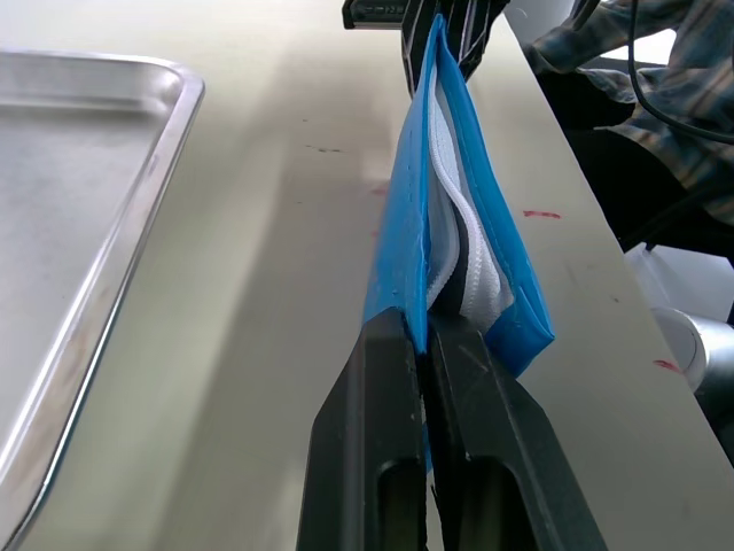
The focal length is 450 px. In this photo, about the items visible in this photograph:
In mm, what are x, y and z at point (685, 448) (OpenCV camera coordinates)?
(108, 59, 152)

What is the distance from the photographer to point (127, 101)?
0.284 meters

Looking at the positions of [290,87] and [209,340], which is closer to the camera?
[209,340]

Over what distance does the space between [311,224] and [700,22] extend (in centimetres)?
90.2

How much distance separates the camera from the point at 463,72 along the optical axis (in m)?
0.184

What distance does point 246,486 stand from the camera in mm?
133

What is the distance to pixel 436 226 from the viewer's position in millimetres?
102

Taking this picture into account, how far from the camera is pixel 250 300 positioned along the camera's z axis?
0.594 feet

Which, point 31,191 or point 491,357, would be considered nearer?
point 491,357

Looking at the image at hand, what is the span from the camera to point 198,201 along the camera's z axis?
0.727 ft

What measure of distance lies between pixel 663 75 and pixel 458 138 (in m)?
0.978

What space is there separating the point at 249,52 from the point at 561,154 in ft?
0.833

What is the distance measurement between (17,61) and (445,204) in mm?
316

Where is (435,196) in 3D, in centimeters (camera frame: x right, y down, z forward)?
(1.6, -1.8, 10.5)

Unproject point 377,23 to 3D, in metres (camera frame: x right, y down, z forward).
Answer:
(0.005, -0.135, 0.239)

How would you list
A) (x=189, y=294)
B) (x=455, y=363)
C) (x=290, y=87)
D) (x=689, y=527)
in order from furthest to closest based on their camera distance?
(x=290, y=87) > (x=189, y=294) > (x=689, y=527) > (x=455, y=363)

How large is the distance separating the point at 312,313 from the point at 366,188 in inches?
3.52

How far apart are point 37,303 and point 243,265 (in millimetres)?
80

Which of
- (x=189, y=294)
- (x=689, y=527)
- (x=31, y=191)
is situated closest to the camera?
(x=689, y=527)

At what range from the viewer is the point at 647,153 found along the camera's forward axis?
0.787 meters

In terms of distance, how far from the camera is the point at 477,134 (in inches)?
4.50

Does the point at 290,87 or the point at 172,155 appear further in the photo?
the point at 290,87

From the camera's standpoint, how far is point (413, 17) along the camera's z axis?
0.191 m
